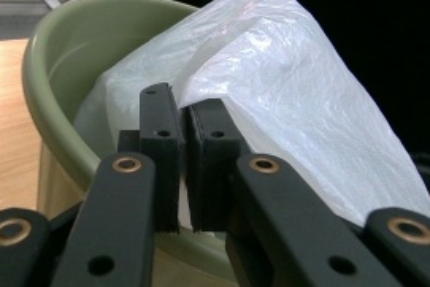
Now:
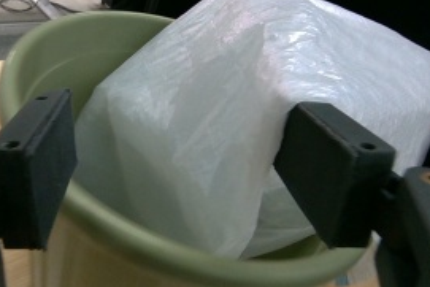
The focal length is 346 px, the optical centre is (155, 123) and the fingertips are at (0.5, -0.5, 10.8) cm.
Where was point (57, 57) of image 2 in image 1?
[76, 40]
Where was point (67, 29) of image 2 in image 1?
[88, 11]
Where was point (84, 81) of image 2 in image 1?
[92, 68]
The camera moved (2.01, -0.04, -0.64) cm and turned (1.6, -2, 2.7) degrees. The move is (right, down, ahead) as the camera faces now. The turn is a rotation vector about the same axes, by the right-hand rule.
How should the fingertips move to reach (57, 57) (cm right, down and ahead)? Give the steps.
Same point in image 1: (76, 40)
Lens distortion: small
With the camera's turn undone = (76, 40) rotated by (-1.6, 2, -2.7) degrees = (86, 54)
Shift in x = 86 − 57 = 29 px
Pixels from centre = 86 − 155 = -69 px
Depth = (focal length × move right − pixels from centre × move ahead) ÷ shift = (346 × 2.01 − (-69) × (-0.64)) ÷ 29 = (695.46 − 44.16) ÷ 29 = 651.3 ÷ 29 = 22.5 cm
Right of the camera = (x − centre x) × depth ÷ focal length = (57 − 155) × 22.5 ÷ 346 = -6.4 cm
Down from the camera = (y − centre y) × depth ÷ focal length = (57 − 123) × 22.5 ÷ 346 = -4.3 cm
Offset = (right, down, depth) − fingertips = (-6.4, -4.3, 22.5) − (0.5, -0.5, 10.8) = (-6.9, -3.8, 11.7) cm
If I closed now, would that point be between the fingertips? no
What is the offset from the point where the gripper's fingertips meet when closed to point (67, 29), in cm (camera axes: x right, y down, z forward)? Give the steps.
Same point in image 1: (88, 11)
Lens distortion: small
With the camera's turn undone = (88, 11) rotated by (-1.6, 2, -2.7) degrees = (96, 25)
Shift in x = 96 − 67 = 29 px
Pixels from centre = 96 − 155 = -59 px
Depth = (focal length × move right − pixels from centre × move ahead) ÷ shift = (346 × 2.01 − (-59) × (-0.64)) ÷ 29 = (695.46 − 37.76) ÷ 29 = 657.7 ÷ 29 = 22.7 cm
Right of the camera = (x − centre x) × depth ÷ focal length = (67 − 155) × 22.7 ÷ 346 = -5.8 cm
Down from the camera = (y − centre y) × depth ÷ focal length = (29 − 123) × 22.7 ÷ 346 = -6.2 cm
Offset = (right, down, depth) − fingertips = (-5.8, -6.2, 22.7) − (0.5, -0.5, 10.8) = (-6.3, -5.7, 11.9) cm
If I closed now, would that point be between the fingertips? no
